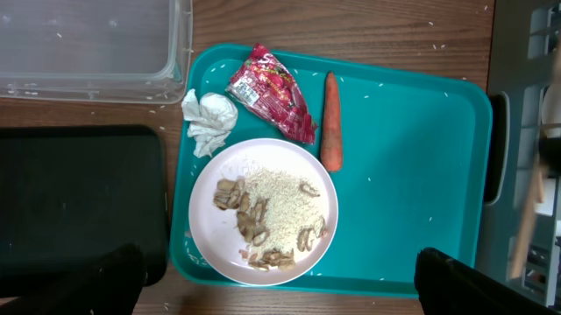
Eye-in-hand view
Is the tray @ (415, 116) found to the left or right of the white tissue in this wrist-cam image?
Answer: right
If the robot picked up the orange carrot, which horizontal direction would it need to carry it to reach the white tissue?
Answer: left
Would the fingertips move past the white tissue with the gripper advancing 200 mm? Write 1 for yes and 0 for no.
Answer: 0
